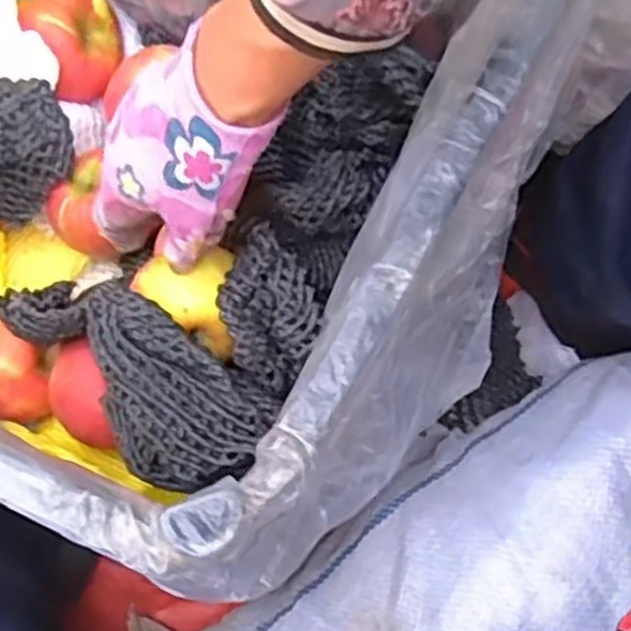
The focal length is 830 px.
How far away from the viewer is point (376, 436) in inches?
13.69

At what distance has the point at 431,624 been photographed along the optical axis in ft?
1.373

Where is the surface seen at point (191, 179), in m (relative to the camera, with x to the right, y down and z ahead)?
(-0.056, -0.060, 0.379)

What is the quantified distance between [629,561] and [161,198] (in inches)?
11.40

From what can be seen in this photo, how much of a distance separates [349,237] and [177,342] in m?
0.122

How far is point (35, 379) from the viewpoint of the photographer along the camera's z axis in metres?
0.502

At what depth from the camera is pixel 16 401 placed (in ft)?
1.643

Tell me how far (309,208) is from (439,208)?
15.0cm

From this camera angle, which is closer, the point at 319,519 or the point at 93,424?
the point at 319,519

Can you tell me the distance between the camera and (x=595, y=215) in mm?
449

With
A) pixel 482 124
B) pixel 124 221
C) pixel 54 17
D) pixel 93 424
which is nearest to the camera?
pixel 482 124

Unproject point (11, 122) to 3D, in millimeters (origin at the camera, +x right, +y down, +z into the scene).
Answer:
(-184, -115, 510)

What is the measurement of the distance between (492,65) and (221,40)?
10.5cm

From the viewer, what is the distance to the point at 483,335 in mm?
390

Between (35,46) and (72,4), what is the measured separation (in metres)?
0.044

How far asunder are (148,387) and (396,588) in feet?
0.569

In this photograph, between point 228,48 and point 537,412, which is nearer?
point 228,48

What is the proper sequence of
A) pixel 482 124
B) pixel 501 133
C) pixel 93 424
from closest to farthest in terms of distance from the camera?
pixel 482 124 < pixel 501 133 < pixel 93 424

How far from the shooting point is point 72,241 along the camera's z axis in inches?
21.90

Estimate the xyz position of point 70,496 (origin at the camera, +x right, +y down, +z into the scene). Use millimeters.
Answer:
(-85, 63, 277)

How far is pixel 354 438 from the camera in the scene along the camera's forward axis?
0.344 m

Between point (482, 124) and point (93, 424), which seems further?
point (93, 424)

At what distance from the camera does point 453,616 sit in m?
0.414
